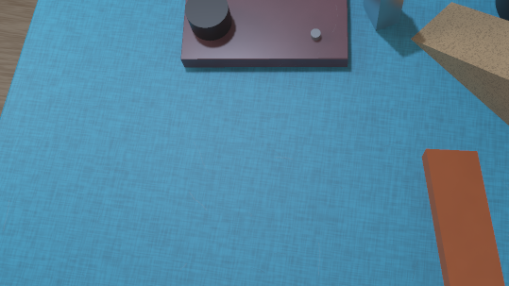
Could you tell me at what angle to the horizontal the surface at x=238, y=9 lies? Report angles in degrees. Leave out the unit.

0

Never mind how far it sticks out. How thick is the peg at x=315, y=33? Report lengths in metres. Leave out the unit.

0.009

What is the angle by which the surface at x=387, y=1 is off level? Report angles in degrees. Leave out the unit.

90

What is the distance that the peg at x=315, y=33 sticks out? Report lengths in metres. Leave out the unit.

0.006

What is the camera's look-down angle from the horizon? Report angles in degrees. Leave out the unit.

72

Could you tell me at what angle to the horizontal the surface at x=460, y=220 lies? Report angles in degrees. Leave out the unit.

28

